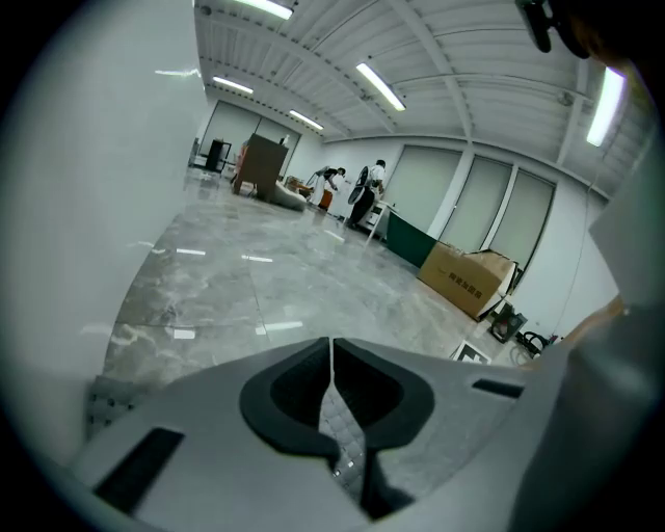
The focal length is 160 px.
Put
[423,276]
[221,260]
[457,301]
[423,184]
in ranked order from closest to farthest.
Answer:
[221,260] < [457,301] < [423,276] < [423,184]

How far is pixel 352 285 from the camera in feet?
2.421

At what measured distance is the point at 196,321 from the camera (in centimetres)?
25.2

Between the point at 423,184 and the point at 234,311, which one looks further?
the point at 423,184

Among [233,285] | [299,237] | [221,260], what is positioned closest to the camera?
[233,285]

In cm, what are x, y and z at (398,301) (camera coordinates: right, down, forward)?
(36.7, 21.4, 78.6)

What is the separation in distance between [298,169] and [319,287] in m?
6.520

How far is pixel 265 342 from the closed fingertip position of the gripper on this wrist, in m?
0.261

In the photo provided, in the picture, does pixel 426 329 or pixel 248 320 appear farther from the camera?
pixel 426 329

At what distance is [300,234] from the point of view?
1.177 meters

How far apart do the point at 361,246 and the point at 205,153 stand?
257.35 inches

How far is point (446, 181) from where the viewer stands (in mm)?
2648

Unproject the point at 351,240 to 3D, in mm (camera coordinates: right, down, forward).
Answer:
(264, -265, 1881)

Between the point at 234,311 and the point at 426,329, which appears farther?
the point at 426,329

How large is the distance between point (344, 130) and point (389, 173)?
2537 mm

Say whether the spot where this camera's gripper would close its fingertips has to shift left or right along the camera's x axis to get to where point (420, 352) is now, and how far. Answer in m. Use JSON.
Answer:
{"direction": "right", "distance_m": 0.306}

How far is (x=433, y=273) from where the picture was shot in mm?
1458

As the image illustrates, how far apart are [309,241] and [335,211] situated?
158.10 inches

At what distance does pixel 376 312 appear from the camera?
1.959ft

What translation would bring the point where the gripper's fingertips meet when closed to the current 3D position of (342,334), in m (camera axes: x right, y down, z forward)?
(0.027, 0.149, 0.304)

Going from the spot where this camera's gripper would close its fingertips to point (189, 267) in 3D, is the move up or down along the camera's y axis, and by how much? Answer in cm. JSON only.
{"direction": "up", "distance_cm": 3.8}

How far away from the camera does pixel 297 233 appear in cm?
117.3

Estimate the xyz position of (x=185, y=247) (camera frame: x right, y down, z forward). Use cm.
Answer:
(-50.2, -5.0, 42.7)

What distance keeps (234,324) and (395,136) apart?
17.054ft

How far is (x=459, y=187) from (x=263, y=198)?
3.542m

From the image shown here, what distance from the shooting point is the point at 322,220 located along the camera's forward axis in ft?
7.904

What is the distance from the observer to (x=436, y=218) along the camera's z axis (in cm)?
268.6
